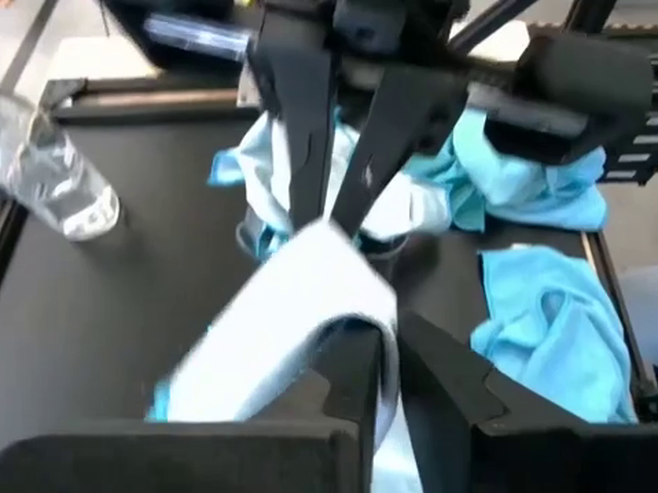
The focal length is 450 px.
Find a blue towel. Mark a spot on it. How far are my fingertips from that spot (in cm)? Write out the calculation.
Where the fingertips would meet: pixel (388, 329), depth: about 11.0 cm
Blue towel: pixel (550, 338), depth: about 42.2 cm
Forward = object depth - fingertip depth = 42.2 - 11.0 = 31.2 cm
Right of the fingertips: about 18.3 cm
Down from the fingertips: about 6.3 cm
Total distance = sqrt(forward^2 + right^2 + down^2) = sqrt(31.2^2 + 18.3^2 + 6.3^2) = 36.7 cm
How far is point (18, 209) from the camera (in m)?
0.58
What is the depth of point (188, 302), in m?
0.51
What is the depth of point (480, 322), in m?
0.49
